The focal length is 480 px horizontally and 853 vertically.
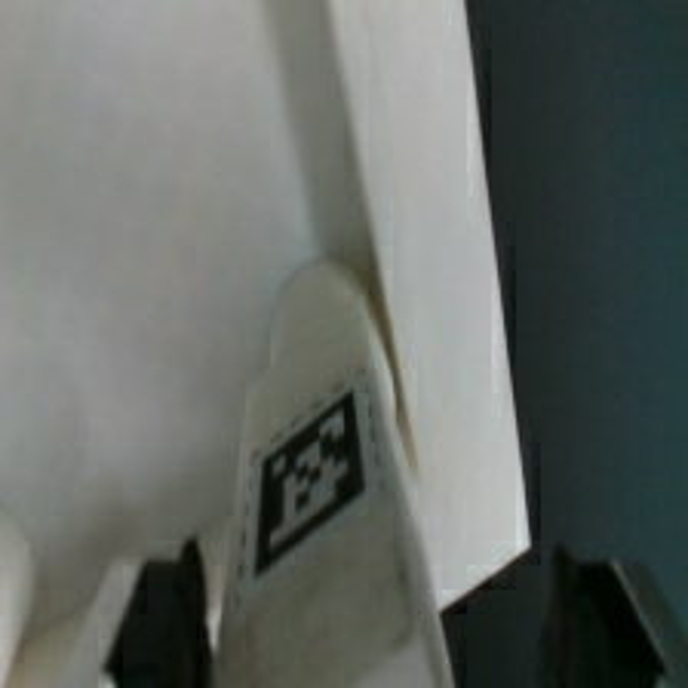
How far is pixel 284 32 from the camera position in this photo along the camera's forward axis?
0.127 metres

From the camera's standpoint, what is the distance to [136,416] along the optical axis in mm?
146

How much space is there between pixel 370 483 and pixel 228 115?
0.076m

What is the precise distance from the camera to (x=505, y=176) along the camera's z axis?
0.479 ft

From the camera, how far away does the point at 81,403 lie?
14.3 cm

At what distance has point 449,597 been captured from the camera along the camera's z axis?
14.4 centimetres

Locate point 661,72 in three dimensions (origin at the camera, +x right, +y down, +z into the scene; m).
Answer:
(0.093, -0.045, 0.145)

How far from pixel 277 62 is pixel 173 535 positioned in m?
0.089

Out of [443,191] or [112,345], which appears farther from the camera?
[112,345]

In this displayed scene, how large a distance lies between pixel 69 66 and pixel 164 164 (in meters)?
0.026

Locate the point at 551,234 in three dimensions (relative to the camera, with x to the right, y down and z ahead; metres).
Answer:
(0.063, -0.018, 0.152)

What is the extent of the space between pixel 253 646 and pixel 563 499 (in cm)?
13.6

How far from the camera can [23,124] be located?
0.124 meters

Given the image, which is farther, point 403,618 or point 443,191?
point 443,191

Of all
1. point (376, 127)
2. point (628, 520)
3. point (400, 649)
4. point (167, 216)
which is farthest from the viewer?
point (628, 520)

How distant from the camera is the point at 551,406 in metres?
0.166

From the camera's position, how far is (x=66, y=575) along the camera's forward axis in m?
0.154

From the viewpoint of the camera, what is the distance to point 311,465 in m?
0.093

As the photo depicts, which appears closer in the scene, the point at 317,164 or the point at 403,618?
the point at 403,618

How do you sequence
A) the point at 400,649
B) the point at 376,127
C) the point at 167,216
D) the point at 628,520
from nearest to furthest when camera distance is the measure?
1. the point at 400,649
2. the point at 376,127
3. the point at 167,216
4. the point at 628,520

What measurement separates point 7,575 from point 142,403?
0.052 m

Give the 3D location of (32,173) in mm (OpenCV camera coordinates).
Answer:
(-83, -24, 127)

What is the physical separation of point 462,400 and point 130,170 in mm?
95
